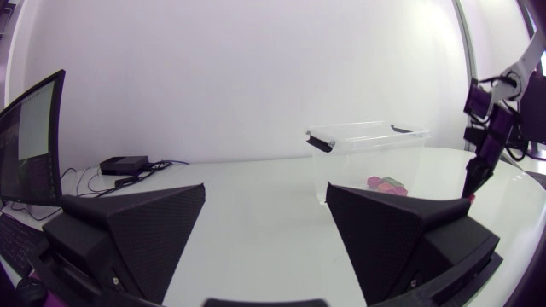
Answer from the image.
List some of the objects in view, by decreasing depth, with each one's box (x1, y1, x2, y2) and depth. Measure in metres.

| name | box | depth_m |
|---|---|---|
| small black box | [100, 156, 148, 176] | 0.658 |
| clear plastic bin | [307, 121, 430, 205] | 0.321 |

